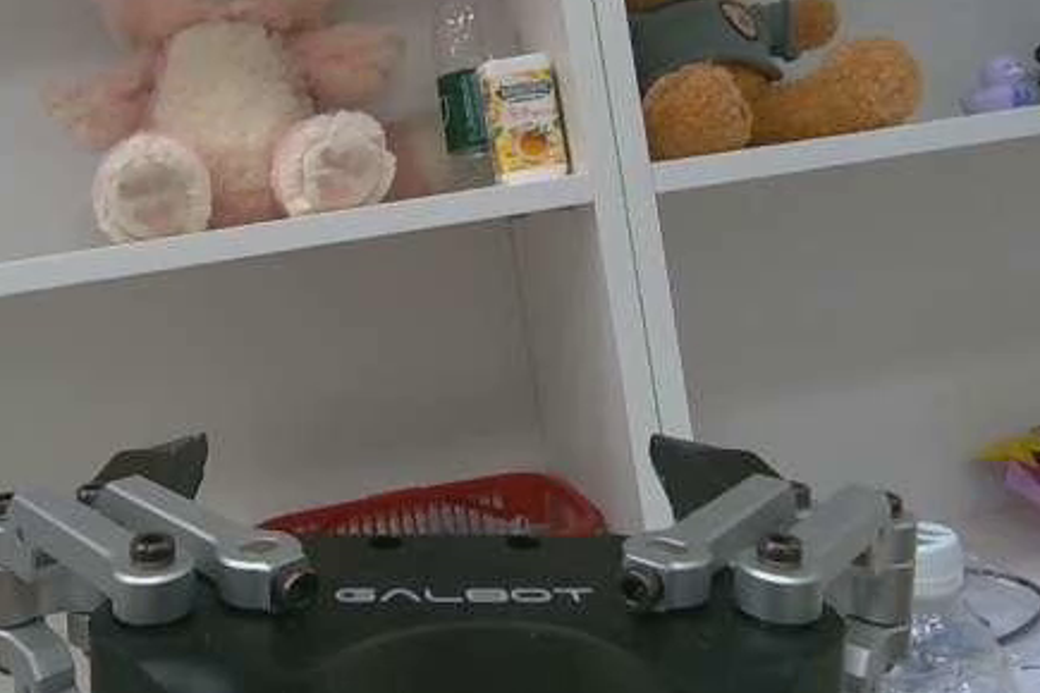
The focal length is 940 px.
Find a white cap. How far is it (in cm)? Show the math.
Position in the image: (940, 560)
Edge pixels: (938, 524), (938, 598)
Size in the image = 598 - 524 = 74 px
Physical size ≈ 2.8 cm
Distance from the camera = focal length * physical size / size in the image = 940 * 2.8 / 74 = 35.6 cm
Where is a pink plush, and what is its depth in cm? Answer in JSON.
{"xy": [230, 123], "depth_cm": 62.6}
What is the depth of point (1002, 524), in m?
0.788
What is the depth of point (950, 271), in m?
0.823
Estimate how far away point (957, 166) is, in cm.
82.4
